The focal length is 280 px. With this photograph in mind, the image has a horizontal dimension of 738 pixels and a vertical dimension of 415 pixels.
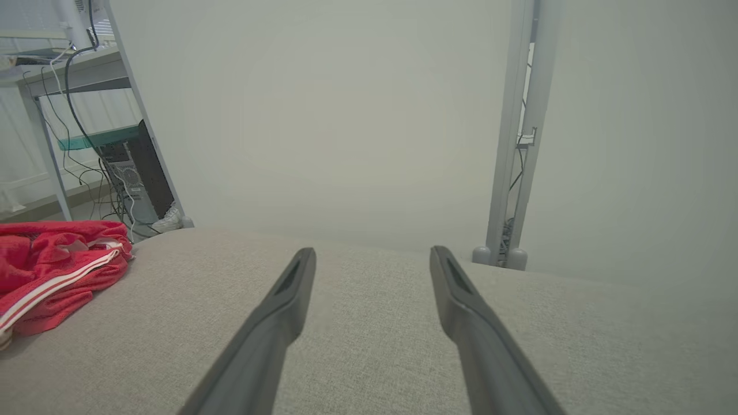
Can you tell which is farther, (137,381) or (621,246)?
(621,246)

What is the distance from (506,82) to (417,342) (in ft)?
1.615

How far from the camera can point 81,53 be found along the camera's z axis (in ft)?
2.689

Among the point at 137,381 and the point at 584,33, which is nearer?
the point at 137,381

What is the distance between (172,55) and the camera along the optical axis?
716 mm

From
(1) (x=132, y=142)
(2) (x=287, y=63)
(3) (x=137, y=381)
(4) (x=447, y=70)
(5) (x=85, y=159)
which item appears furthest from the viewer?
(5) (x=85, y=159)

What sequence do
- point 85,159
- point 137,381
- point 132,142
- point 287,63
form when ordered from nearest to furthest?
point 137,381, point 287,63, point 132,142, point 85,159

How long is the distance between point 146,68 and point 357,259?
0.845 meters

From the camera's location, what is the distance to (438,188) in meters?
0.636

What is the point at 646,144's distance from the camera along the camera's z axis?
467 mm

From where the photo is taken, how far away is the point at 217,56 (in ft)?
2.237

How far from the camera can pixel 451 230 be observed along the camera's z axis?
0.669m

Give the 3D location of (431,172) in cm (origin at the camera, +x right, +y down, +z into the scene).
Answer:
(13.9, -12.8, 62.6)

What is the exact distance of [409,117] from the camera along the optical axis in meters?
0.594

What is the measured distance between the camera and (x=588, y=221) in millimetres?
557

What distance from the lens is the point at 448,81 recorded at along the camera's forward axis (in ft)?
1.772

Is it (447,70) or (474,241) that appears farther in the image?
(474,241)

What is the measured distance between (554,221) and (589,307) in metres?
0.342

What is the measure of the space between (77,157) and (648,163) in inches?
117.15

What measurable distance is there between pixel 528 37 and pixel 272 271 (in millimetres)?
565

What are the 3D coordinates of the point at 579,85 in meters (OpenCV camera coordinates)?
(0.360, -0.247, 0.472)

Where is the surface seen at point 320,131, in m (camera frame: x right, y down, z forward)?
(-0.114, -0.235, 0.678)

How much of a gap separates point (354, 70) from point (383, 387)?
0.591m
